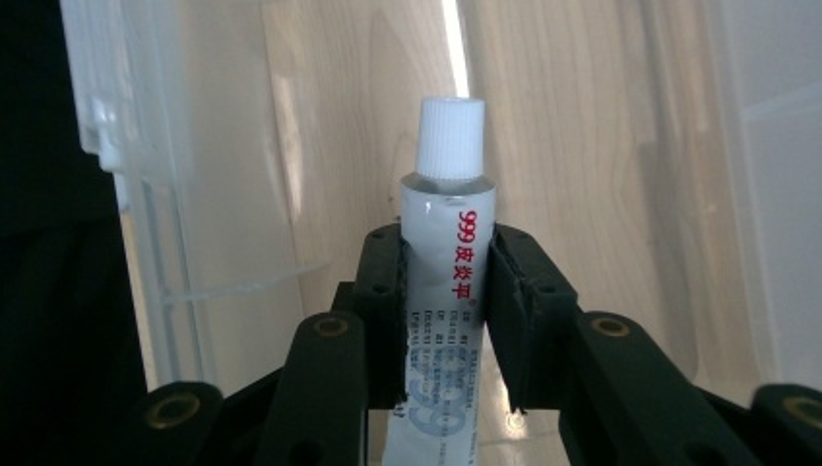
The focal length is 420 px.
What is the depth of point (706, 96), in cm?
19.2
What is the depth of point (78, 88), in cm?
18.4
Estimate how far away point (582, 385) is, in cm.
6.8
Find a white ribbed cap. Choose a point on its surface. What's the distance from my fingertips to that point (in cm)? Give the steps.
Where the fingertips would meet: pixel (443, 257), depth ~ 11.2 cm
White ribbed cap: pixel (448, 152), depth ~ 9.1 cm
Forward = object depth - fingertip depth = 9.1 - 11.2 = -2.1 cm
Right of the fingertips ~ -0.1 cm
Down from the fingertips ~ -2.4 cm
Straight-line distance = sqrt(forward**2 + right**2 + down**2) = sqrt((-2.1)**2 + (-0.1)**2 + (-2.4)**2) = 3.2 cm
